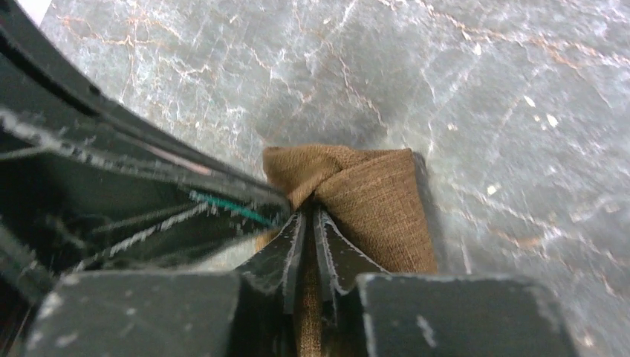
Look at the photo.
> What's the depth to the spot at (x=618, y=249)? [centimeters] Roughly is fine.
Looks like 11 cm.
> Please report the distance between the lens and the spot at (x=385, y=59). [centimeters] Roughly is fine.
Maybe 15 cm.
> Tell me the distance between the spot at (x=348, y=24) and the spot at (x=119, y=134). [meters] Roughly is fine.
Approximately 0.12 m.
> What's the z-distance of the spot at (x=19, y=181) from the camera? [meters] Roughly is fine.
I'd say 0.09 m.
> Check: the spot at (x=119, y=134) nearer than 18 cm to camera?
yes
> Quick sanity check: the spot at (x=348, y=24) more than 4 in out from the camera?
yes
